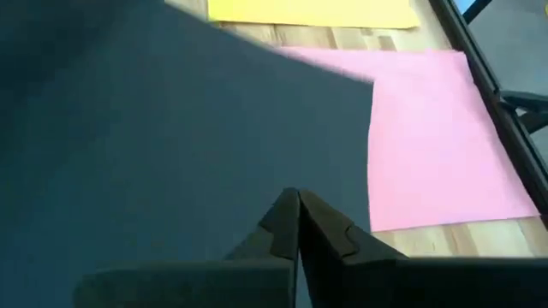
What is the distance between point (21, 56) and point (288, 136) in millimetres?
277

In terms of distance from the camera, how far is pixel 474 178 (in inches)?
12.42

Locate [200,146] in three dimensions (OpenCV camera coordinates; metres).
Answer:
(-0.071, -0.008, 0.278)

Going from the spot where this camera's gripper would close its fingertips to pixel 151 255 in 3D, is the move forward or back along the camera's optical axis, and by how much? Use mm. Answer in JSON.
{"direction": "forward", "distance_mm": 121}

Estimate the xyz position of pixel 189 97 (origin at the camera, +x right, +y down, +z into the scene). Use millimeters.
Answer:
(-89, -62, 299)

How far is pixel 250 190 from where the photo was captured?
0.879ft

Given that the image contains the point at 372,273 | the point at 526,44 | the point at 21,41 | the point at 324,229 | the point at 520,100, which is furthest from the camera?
the point at 526,44

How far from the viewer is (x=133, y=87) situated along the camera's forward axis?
292 millimetres

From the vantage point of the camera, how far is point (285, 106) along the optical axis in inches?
12.32

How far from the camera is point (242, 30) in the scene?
0.355 meters

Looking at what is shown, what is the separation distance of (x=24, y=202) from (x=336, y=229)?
0.275 m

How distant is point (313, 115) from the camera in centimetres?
31.6

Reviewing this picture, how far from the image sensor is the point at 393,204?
0.939 feet

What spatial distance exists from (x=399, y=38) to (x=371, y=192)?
9.58 inches

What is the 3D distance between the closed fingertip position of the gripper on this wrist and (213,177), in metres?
0.171

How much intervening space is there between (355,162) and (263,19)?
0.732ft

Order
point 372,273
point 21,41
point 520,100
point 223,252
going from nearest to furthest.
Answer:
point 372,273, point 223,252, point 21,41, point 520,100

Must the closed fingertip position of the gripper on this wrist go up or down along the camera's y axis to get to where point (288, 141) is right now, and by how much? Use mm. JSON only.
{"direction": "up", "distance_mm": 33}

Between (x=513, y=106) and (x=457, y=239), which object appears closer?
(x=457, y=239)

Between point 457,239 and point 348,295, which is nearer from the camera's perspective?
point 348,295

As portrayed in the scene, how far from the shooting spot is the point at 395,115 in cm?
33.5

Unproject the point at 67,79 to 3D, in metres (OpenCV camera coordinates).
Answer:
(-0.209, -0.076, 0.281)

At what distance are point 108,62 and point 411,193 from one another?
0.352 meters

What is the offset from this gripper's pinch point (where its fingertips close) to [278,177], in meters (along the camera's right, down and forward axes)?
(-0.004, 0.004, 0.168)

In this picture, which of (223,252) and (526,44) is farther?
(526,44)

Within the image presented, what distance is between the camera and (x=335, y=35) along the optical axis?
37.6 centimetres

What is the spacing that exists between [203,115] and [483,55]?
0.397m
